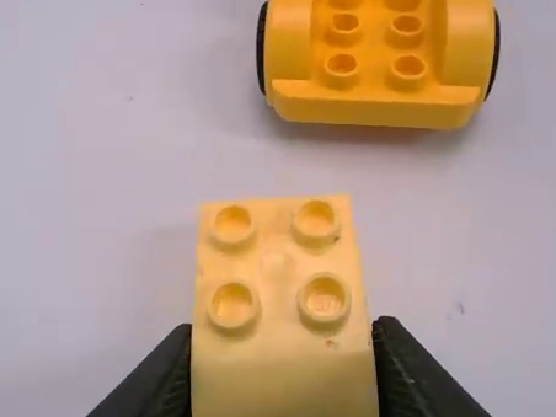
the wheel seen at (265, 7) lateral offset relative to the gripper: Left by 0.6 cm.
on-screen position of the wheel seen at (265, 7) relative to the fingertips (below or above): Above.
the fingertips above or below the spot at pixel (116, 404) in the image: Above.
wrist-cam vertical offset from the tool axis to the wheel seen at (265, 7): Up by 5.6 cm.
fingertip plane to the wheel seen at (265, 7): 6.4 cm.
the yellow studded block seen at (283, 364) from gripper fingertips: 1.5 cm.
